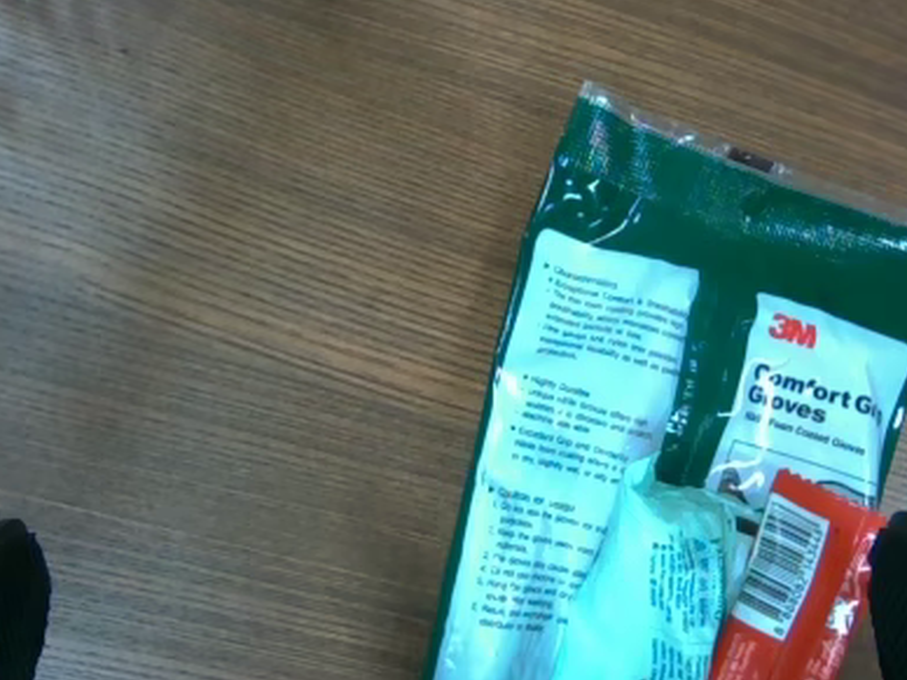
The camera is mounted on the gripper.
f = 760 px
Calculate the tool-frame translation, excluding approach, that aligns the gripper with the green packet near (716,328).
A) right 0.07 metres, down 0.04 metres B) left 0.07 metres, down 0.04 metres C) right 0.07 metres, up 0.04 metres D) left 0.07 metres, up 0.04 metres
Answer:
A
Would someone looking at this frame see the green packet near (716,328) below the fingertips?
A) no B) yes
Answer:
A
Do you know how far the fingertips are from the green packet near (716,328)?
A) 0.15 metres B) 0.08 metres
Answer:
A
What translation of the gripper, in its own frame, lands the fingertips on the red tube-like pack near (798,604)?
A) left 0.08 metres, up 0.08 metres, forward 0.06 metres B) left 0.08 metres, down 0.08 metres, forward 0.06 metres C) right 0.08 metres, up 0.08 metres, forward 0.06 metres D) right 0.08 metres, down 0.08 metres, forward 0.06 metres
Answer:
D
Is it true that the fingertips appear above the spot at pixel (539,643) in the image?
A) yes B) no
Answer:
A
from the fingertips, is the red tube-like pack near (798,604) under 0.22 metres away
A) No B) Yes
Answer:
B
